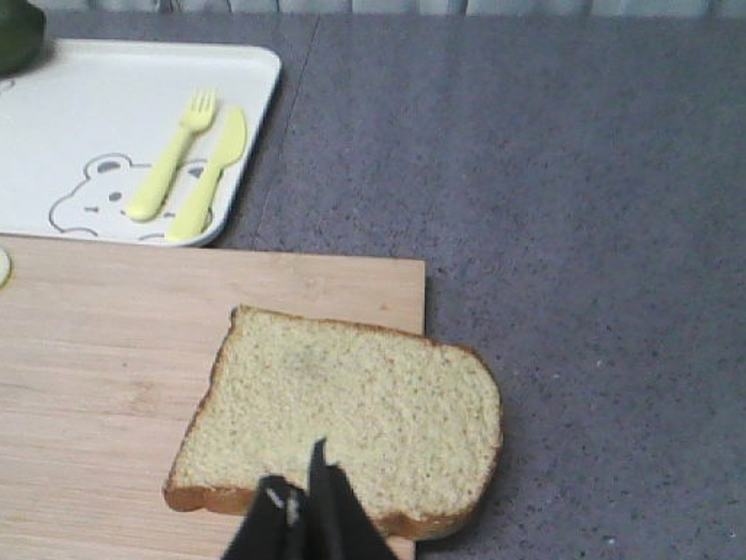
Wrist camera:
Is the light wooden cutting board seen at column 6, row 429 on the gripper's right or left side?
Answer: Left.
please estimate depth for the light wooden cutting board
I need it in cm.
Answer: ~36.1 centimetres.
